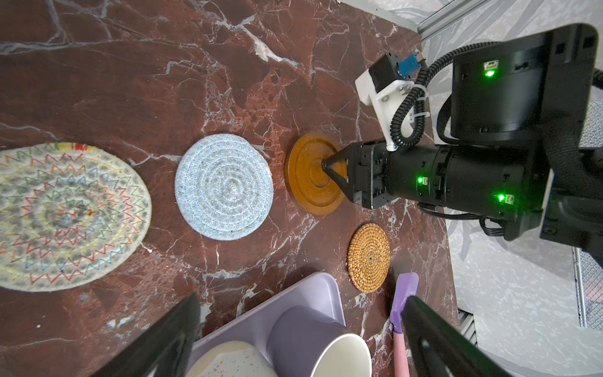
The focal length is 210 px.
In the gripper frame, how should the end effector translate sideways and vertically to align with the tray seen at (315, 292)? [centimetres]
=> right: 2.2 cm; down: 16.4 cm
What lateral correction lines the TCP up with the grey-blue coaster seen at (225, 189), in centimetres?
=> left: 7.9 cm
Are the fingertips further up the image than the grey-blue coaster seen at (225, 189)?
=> no
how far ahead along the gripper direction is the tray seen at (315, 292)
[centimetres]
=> 13.9 cm
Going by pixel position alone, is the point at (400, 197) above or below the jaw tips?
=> above
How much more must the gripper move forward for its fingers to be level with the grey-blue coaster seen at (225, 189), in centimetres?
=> 14.4 cm
